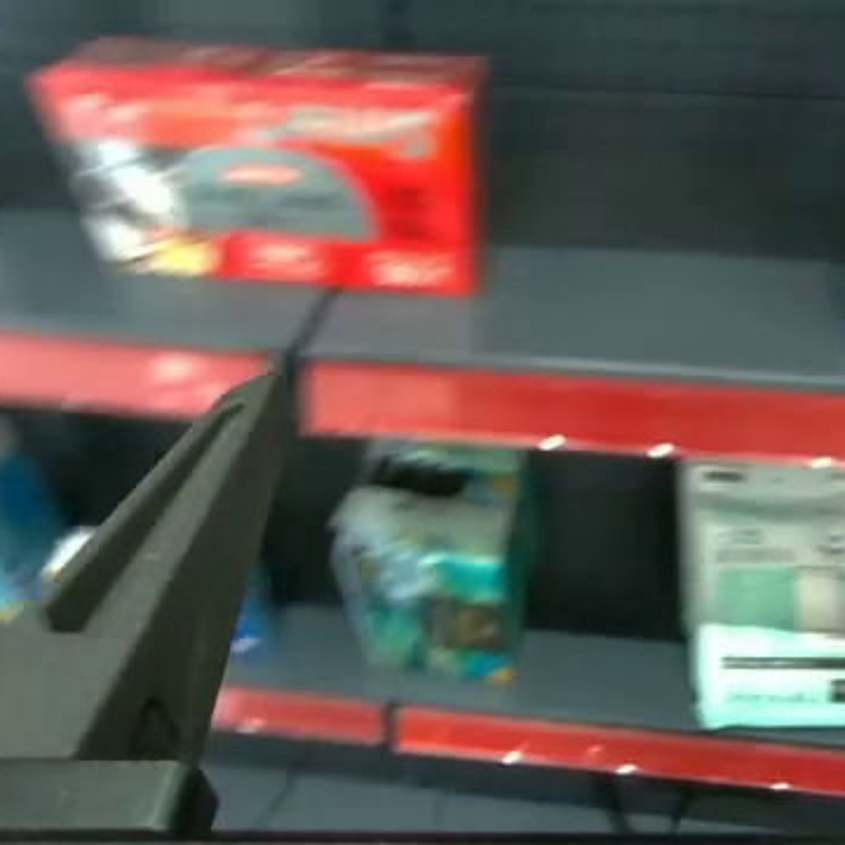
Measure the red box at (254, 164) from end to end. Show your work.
Real size ≈ 23.4 cm
Edge pixels: (65, 154), (473, 176)
Apparent size = √((473 - 65)² + (176 - 154)²) = 409 px
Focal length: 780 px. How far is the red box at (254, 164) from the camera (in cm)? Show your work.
Distance from the camera = focal length × real size / apparent size = 780 × 23.4 / 409 = 44.6 cm
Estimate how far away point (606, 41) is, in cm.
56.8
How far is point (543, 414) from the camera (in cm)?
42.4
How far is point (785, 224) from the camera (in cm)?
54.0
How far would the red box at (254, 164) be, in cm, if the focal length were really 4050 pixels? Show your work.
Distance from the camera = focal length × real size / apparent size = 4050 × 23.4 / 409 = 231.7 cm
